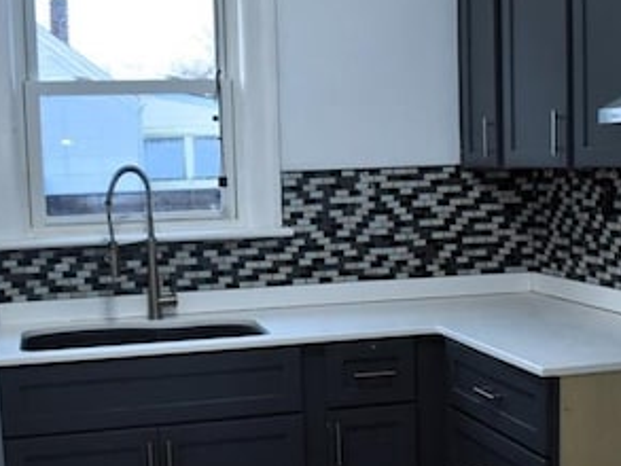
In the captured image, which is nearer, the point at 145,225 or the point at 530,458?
the point at 530,458

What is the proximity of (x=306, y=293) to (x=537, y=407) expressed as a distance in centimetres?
131

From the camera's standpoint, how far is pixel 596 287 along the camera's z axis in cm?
374

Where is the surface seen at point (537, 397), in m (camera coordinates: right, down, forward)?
(0.58, 0.42, 2.85)

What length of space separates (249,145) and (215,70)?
28cm

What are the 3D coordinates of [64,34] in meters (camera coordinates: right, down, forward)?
(-0.82, -0.66, 3.87)

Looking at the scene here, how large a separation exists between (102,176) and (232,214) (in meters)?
0.46

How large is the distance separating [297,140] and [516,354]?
1.34 metres

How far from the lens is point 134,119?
3922mm

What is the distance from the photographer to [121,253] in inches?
152

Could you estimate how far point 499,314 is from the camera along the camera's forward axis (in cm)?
366

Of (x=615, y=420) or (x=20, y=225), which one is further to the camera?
(x=20, y=225)

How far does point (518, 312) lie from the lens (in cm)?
370

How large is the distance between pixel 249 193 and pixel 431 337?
90 cm

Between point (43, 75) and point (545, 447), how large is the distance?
2103 mm

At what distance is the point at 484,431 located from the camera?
10.4 feet

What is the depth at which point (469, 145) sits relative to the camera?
4.01m

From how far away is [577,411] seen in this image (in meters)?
2.80

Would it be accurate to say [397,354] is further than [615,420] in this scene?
Yes

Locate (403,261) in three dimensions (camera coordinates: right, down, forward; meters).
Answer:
(0.34, 0.10, 4.07)

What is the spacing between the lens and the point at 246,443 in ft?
11.0
